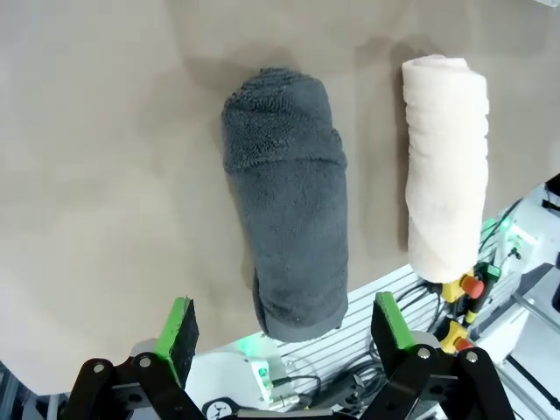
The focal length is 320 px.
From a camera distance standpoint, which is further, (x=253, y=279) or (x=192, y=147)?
(x=253, y=279)

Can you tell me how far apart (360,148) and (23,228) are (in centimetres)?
29.6

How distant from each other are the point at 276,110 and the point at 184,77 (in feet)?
0.276

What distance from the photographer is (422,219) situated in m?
0.274

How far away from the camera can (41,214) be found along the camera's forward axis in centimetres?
20.0

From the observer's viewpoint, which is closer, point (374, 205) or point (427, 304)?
point (374, 205)

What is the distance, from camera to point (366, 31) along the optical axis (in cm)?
23.0

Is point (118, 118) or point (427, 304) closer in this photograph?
point (118, 118)

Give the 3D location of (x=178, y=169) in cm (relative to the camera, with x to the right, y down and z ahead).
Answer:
(-7.5, -3.4, 22.7)

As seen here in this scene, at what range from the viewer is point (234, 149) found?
0.181m

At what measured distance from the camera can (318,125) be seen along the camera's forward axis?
6.93 inches

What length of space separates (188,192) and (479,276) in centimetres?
69.2

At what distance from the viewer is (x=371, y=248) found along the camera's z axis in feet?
1.049

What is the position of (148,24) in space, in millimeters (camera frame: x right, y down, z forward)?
(-91, -132, 179)

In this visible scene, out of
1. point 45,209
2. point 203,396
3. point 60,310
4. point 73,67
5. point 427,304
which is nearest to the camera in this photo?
point 73,67

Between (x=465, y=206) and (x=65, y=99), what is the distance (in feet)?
1.097

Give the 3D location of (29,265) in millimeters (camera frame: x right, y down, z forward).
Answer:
(-214, 43, 208)

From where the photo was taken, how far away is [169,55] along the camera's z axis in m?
0.193

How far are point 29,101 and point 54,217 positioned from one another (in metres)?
0.092

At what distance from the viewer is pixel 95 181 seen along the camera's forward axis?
0.683ft

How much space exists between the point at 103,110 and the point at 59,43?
2.54 inches

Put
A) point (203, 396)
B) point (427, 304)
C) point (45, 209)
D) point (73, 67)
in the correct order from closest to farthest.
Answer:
point (73, 67), point (45, 209), point (203, 396), point (427, 304)

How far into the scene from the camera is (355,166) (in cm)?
27.6
